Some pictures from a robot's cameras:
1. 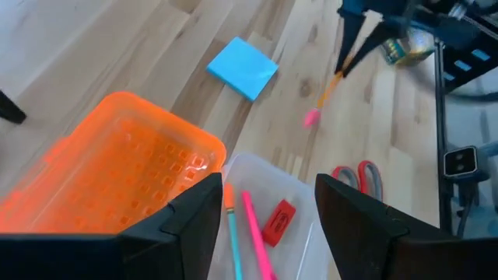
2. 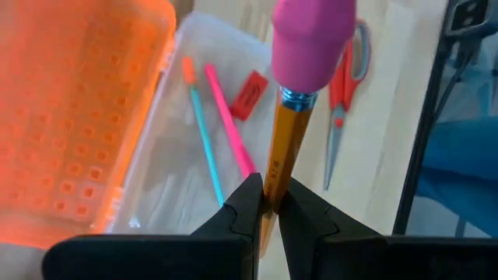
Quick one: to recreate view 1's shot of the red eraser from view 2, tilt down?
no
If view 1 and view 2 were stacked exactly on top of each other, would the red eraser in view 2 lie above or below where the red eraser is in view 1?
above
